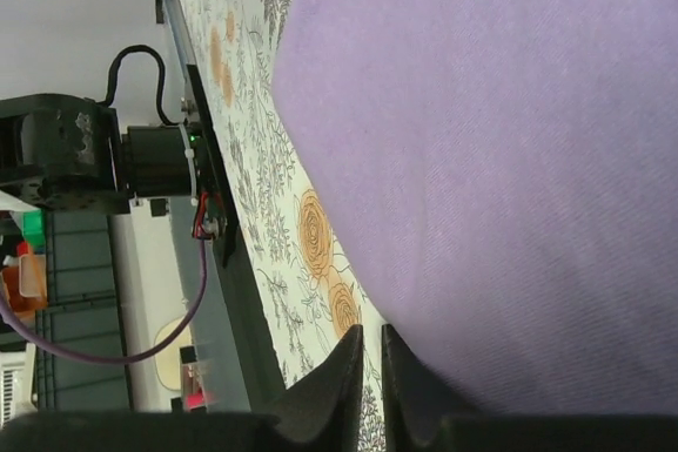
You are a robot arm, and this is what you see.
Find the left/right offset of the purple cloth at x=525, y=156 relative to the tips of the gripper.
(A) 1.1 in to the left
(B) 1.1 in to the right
B

